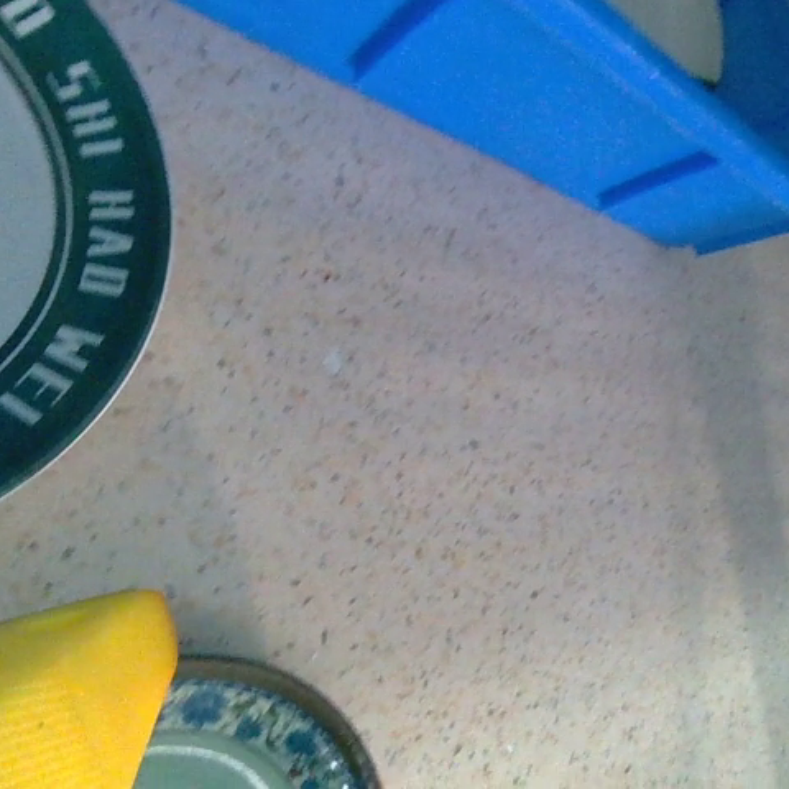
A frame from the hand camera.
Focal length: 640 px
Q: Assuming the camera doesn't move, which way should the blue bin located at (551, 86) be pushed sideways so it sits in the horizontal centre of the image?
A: left
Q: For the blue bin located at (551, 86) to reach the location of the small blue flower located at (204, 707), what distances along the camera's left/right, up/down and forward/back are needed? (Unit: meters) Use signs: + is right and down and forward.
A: (-0.104, 0.204, -0.060)
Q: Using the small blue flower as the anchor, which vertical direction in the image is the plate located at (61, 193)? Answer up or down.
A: up
